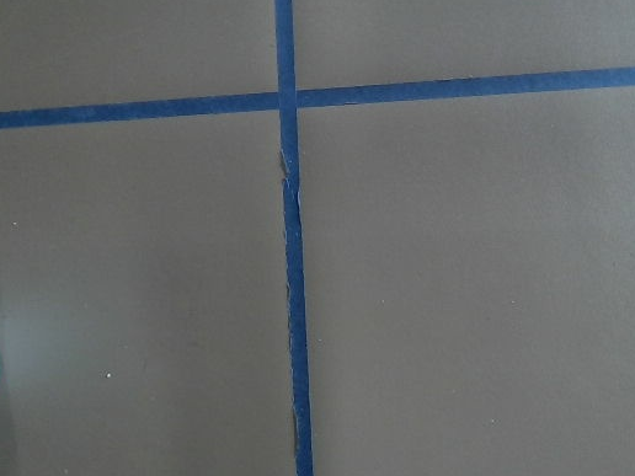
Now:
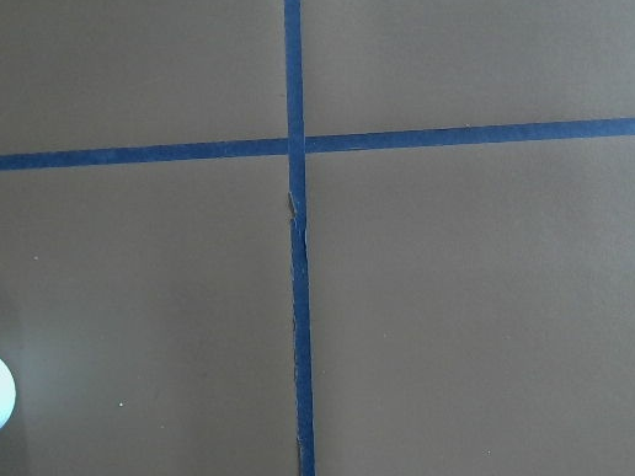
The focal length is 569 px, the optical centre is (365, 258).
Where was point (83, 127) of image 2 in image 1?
[59, 83]
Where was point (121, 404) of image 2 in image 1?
[109, 374]
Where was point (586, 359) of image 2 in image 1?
[595, 324]
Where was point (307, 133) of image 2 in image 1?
[298, 86]
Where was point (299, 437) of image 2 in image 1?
[295, 407]
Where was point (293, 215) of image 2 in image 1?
[285, 175]
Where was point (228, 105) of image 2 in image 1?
[213, 57]
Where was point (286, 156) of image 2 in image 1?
[276, 112]
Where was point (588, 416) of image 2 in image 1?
[597, 383]
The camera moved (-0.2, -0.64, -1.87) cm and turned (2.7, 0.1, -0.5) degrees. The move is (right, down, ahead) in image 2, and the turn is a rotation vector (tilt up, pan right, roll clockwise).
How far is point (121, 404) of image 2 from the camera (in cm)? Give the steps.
Match in image 1: (109, 374)
Lens distortion: small
With the camera's turn undone = (109, 374) rotated by (-2.7, -0.1, 0.5) degrees = (104, 400)
Parallax in x = 104 - 121 = -17 px
Pixels from centre = 104 - 365 = -261 px
Depth = (focal length * move right - pixels from centre * move ahead) / parallax = (569 * (-0.2) - (-261) * (-1.87)) / (-17) = (-113.8 - 488.07) / (-17) = -601.87 / (-17) = 35.4 cm
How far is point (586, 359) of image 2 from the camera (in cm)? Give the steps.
Match in image 1: (595, 324)
Lens distortion: small
With the camera's turn undone = (595, 324) rotated by (-2.7, -0.1, 0.5) degrees = (595, 353)
Parallax in x = 595 - 586 = 9 px, too small to triangulate
Depth by eye: about 33.8 cm
